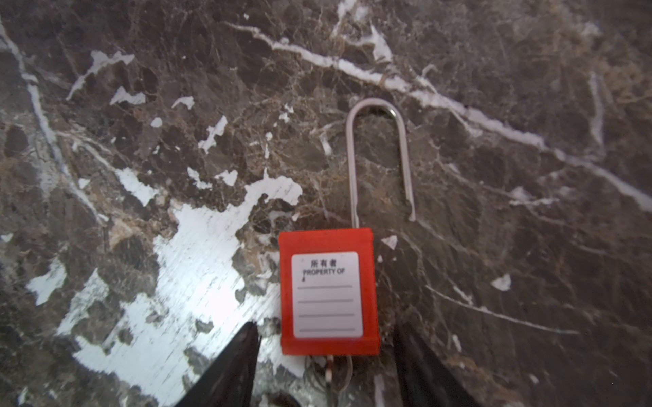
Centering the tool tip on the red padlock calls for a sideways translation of 3 mm to the right.
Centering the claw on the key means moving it 4 mm to the right and 27 mm down.
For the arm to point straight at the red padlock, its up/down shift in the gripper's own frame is 18 mm up.
